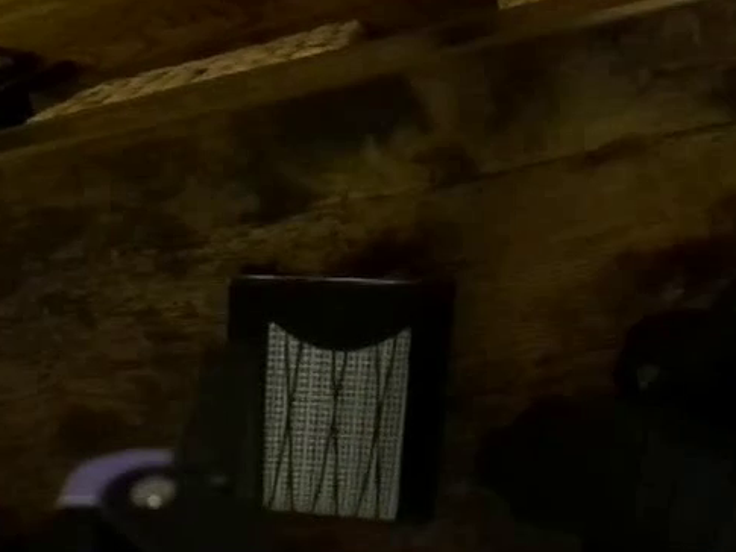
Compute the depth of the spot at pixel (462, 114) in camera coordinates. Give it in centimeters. 44.8 cm.
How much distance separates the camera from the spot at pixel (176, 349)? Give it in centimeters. 49.1 cm.
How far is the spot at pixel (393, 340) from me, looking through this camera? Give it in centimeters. 45.7 cm.
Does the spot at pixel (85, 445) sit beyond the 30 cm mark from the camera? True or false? True.
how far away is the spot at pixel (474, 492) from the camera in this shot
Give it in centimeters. 50.3 cm.
